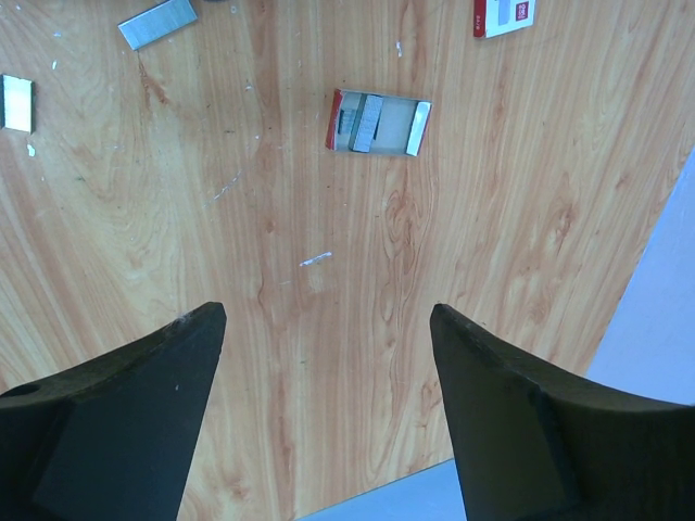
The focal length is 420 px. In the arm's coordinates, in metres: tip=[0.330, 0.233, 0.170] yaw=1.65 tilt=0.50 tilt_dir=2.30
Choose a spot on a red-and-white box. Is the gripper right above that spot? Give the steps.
Red-and-white box: at (495, 16)
Going straight down, the gripper lands at: (237, 168)
Offset right in the picture ≈ 0.171 m
Offset up in the picture ≈ 0.084 m
Picture right, in the arm's axes = (cos(yaw), sin(yaw)) = (cos(1.65), sin(1.65)) = (-0.079, 0.997)
Picture up, in the arm's axes = (-sin(yaw), cos(yaw)) = (-0.997, -0.079)
Move = offset right × picture right + offset up × picture up = 0.171 × (-0.079, 0.997) + 0.084 × (-0.997, -0.079) = (-0.097, 0.164) m
Goal = tip + move = (0.330, 0.233) + (-0.097, 0.164) = (0.233, 0.397) m
Distance to move = √((-0.097)² + 0.164²) = 0.191 m
Lined up (within 0.02 m)? 0.191 ≥ 0.02, so no
